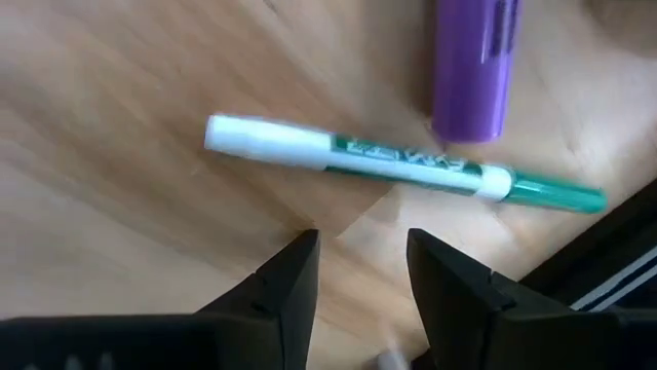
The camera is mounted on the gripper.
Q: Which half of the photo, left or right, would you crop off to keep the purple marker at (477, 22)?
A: Left.
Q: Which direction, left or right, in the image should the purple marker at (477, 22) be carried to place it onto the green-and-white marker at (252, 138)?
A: Left.
